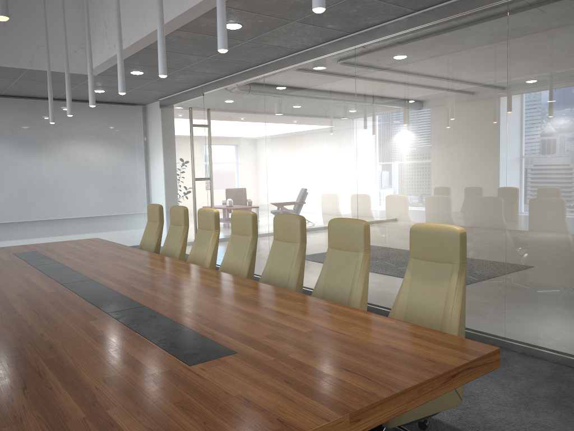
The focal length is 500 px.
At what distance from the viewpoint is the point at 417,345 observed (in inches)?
99.4

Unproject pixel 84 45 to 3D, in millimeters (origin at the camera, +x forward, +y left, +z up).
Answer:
(7878, 3211, 2687)

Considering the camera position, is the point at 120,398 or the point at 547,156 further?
the point at 547,156

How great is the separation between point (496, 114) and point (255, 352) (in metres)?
3.61

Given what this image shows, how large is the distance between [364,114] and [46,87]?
20.5 ft

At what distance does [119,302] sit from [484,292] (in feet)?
11.6

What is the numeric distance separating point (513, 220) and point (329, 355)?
312 centimetres

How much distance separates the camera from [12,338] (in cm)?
282

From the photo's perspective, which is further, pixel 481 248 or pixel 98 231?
pixel 98 231

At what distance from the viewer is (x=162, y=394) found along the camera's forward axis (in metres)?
2.04

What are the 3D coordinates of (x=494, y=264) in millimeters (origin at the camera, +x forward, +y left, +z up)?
(4953, -2064, -483)

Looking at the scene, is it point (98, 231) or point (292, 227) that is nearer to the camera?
point (292, 227)

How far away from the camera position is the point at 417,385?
2.07 m

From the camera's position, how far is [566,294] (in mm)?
4419

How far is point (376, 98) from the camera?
19.7ft

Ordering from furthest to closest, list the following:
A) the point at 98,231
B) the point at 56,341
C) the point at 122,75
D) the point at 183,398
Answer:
the point at 98,231 → the point at 122,75 → the point at 56,341 → the point at 183,398

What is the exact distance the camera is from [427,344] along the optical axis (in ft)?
8.32

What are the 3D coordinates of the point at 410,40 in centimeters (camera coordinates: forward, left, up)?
(557, -138, 196)

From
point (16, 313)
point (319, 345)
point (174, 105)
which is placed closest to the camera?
point (319, 345)

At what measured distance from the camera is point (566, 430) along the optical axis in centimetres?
337

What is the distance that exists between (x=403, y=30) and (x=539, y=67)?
5.44 feet

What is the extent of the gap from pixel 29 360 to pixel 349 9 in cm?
449

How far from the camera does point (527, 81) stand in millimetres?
4564
